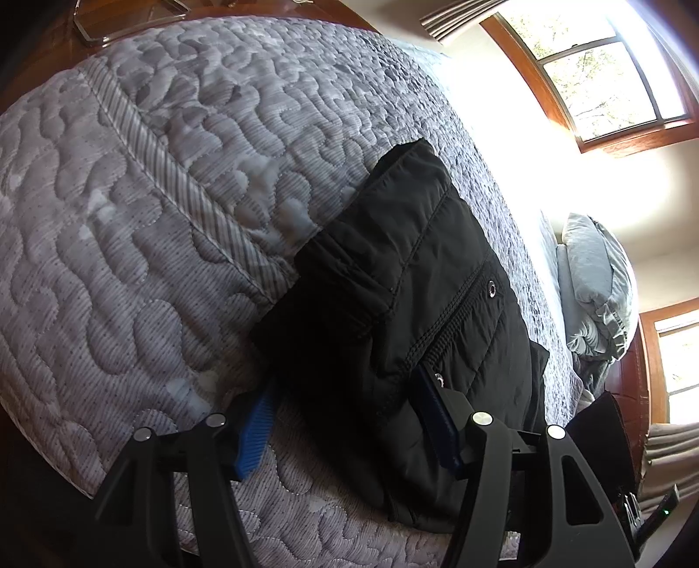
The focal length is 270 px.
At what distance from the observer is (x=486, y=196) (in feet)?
1.296

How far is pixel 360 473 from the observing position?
11.3cm

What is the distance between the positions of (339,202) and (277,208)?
0.038 m

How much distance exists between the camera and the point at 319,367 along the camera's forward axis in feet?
0.351

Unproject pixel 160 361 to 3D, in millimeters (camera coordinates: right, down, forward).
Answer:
(-72, 25, 81)

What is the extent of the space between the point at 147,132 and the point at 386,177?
12.7 centimetres

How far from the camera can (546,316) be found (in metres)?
0.662

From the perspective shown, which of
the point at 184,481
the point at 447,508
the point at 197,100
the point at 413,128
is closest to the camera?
the point at 184,481

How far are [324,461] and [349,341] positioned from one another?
72mm

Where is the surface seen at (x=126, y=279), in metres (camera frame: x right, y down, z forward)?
(-0.087, -0.007, 0.078)

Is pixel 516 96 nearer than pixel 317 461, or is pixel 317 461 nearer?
pixel 317 461

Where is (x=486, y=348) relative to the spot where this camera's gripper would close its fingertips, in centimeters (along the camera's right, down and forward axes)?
(9.1, -0.1, 2.9)

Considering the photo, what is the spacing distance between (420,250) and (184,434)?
0.402 ft

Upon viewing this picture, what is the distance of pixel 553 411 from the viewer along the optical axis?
1.877ft

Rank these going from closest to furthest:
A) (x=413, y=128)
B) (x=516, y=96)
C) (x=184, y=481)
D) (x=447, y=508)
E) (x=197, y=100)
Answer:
(x=184, y=481), (x=197, y=100), (x=447, y=508), (x=413, y=128), (x=516, y=96)

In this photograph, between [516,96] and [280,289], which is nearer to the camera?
[280,289]

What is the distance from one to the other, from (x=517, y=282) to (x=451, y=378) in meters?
0.422

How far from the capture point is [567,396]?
775 millimetres

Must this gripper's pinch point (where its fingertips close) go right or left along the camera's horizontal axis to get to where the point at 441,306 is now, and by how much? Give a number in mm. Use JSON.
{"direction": "right", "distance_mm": 48}

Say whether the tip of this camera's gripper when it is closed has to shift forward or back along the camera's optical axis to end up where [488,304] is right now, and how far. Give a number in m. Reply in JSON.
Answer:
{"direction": "forward", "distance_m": 0.034}

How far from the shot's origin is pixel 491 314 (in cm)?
16.6

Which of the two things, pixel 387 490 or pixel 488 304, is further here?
pixel 488 304

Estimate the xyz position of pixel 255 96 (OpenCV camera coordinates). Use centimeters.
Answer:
(-5.7, -12.2, 12.2)

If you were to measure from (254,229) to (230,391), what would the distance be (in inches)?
2.91

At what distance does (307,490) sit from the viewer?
10.8 cm

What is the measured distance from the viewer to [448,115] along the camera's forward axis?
413 millimetres

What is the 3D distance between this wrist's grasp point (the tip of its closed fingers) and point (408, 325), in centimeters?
3.8
